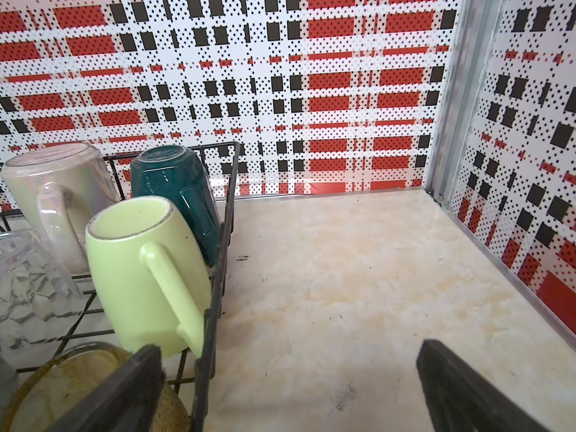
Which has more distance from the camera: the amber tumbler @ (41, 392) or the surface at (82, 64)?
[A] the surface at (82, 64) [B] the amber tumbler @ (41, 392)
[A] the surface at (82, 64)
Which has more distance from the camera: the surface at (535, 290) or the surface at (549, 404)?
[A] the surface at (549, 404) [B] the surface at (535, 290)
[B] the surface at (535, 290)
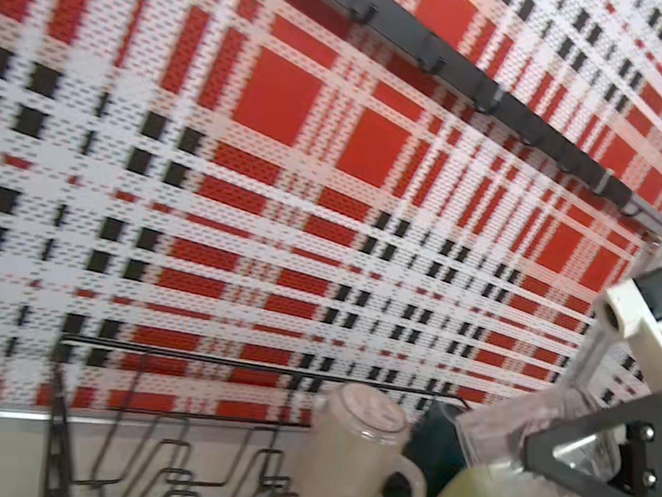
Which has more distance from the camera: the dark teal mug @ (439, 447) or the surface at (348, 311)?
[A] the surface at (348, 311) [B] the dark teal mug @ (439, 447)
[A] the surface at (348, 311)
Which has more distance from the camera: the surface at (232, 391) or the surface at (7, 66)?
[A] the surface at (7, 66) [B] the surface at (232, 391)
[B] the surface at (232, 391)
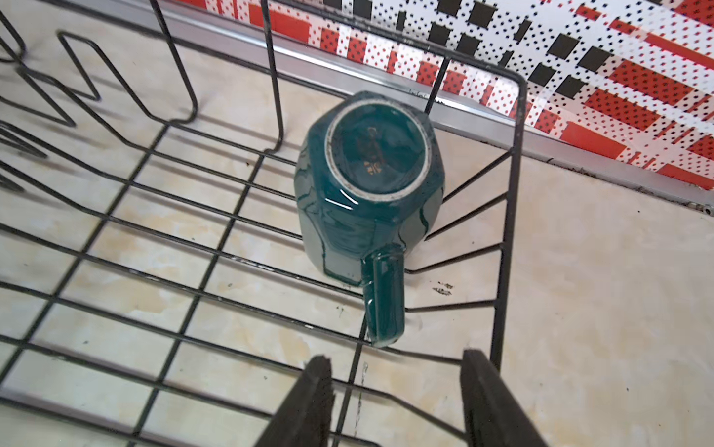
Which has more distance from the camera: the surface at (499, 112) or the dark teal mug @ (367, 189)?
[A] the dark teal mug @ (367, 189) [B] the surface at (499, 112)
[B] the surface at (499, 112)
Which has more distance from the camera: the surface at (500, 428) or the surface at (199, 250)?
[A] the surface at (500, 428) [B] the surface at (199, 250)
[B] the surface at (199, 250)
